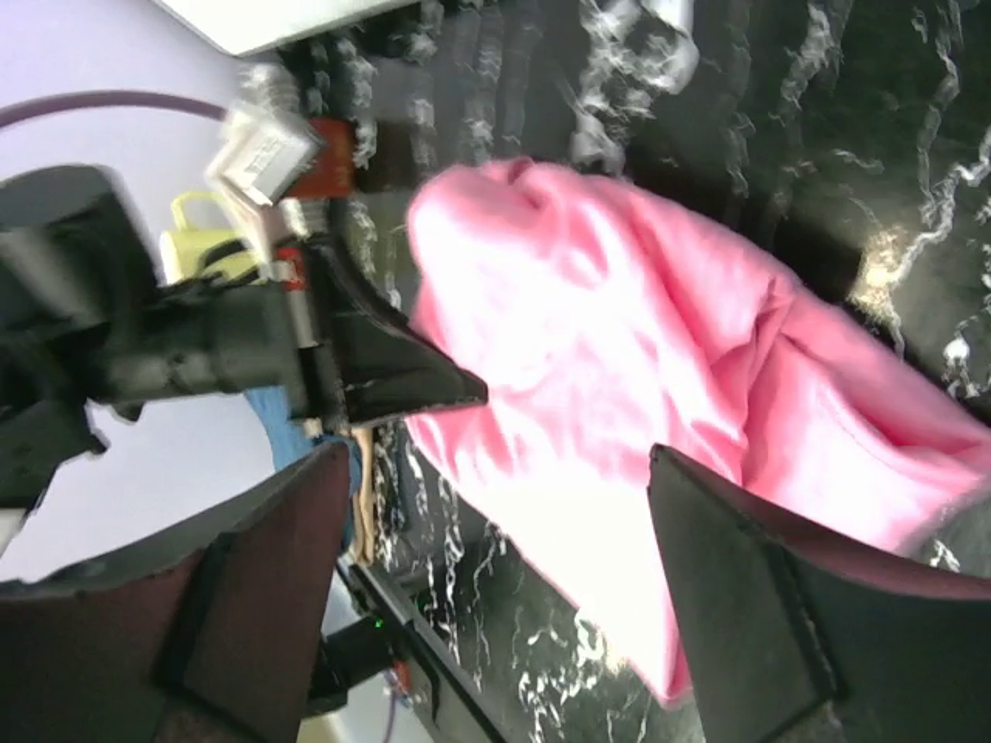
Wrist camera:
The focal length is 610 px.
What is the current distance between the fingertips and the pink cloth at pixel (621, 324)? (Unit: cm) 10.0 cm
